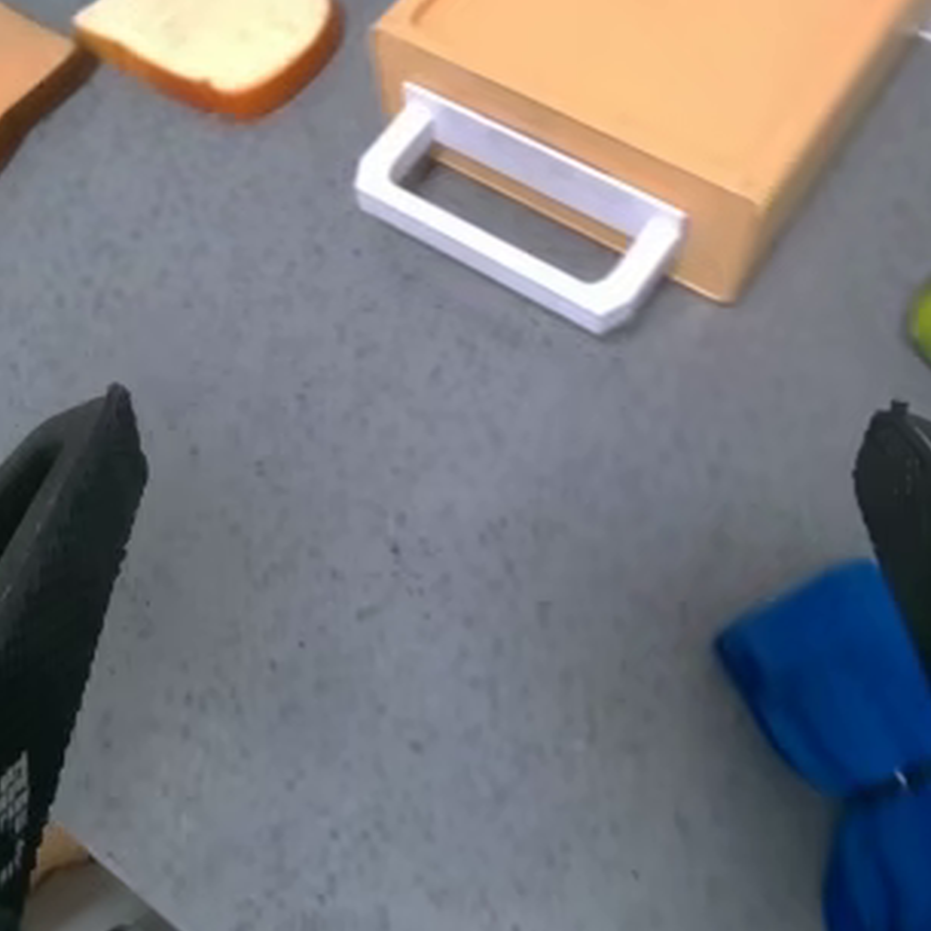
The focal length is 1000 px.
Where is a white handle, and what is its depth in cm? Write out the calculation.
Pixel: (602, 300)
Edges: (483, 271), (549, 147)
Size in pixels = sqrt((549 - 483)^2 + (271 - 147)^2) = 140 px
True size ≈ 6.4 cm
Depth = focal length * true size / size in pixels = 1000 * 6.4 / 140 = 45.7 cm
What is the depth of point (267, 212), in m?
0.511
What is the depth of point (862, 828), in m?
0.339
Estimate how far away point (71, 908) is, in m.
0.395
